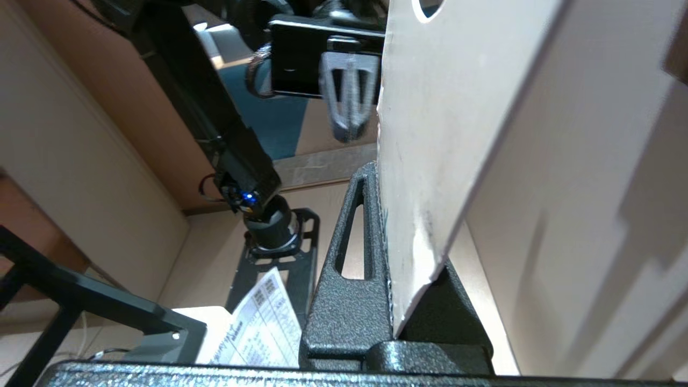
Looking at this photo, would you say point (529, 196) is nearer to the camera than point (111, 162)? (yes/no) Yes
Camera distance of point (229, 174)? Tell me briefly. Looks like 535 millimeters.
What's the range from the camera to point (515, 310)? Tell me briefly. 863 millimeters from the camera.
